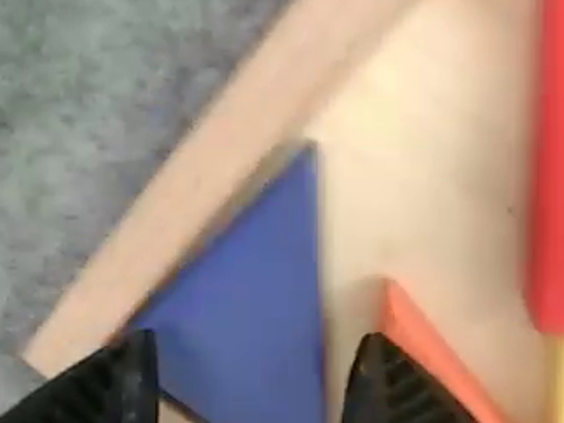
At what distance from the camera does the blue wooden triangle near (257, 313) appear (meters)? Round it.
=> That's 0.13 meters.
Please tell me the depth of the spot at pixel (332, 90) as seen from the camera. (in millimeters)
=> I'd say 118 millimeters.
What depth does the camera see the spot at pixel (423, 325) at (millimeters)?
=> Close to 135 millimeters.
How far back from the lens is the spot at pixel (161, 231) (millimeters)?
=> About 123 millimeters.
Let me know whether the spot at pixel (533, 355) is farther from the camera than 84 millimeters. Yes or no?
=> Yes.
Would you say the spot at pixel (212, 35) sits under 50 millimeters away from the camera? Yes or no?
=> No.
